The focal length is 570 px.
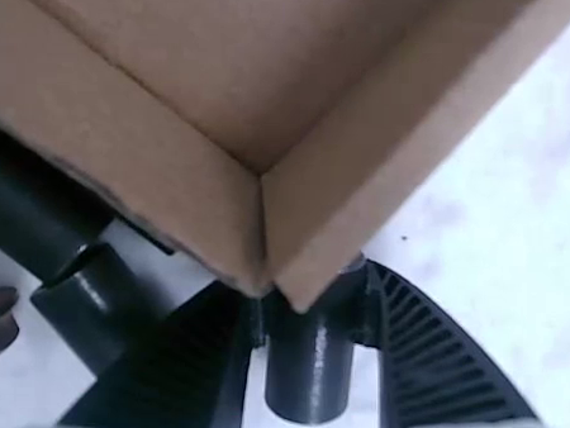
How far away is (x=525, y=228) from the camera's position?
0.12 metres

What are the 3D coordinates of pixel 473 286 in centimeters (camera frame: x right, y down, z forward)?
(4.4, 1.7, 13.0)

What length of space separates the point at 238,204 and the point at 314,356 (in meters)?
0.04

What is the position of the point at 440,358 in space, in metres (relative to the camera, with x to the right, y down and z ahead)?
(0.026, 0.025, 0.097)

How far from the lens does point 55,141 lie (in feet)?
0.28

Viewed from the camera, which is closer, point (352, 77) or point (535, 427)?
point (535, 427)

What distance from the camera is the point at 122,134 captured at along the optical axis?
0.325ft

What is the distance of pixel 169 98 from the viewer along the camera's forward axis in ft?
0.39

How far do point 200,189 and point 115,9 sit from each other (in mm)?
41

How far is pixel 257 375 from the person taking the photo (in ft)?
0.48

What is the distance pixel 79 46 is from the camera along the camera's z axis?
0.369 feet

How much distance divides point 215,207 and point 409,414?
1.82 inches

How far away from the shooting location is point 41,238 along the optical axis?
115mm

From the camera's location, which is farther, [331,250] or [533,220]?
[533,220]

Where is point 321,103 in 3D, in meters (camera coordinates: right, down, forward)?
(0.007, -0.023, 0.118)

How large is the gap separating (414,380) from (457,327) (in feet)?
0.06

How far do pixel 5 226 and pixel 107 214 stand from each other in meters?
0.02

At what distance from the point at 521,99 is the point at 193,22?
6.8cm

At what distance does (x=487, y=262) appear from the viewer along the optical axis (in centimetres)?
12.8

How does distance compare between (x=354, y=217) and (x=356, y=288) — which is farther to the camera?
(x=356, y=288)

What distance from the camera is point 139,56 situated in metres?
0.12
